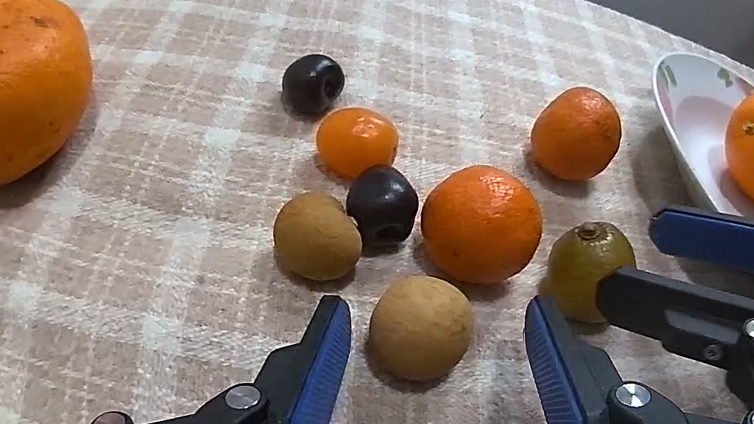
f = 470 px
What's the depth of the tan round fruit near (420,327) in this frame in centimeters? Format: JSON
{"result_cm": 11.1}
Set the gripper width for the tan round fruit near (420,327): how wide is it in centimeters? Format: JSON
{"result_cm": 2.6}
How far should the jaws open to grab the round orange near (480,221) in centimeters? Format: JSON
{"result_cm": 3.5}
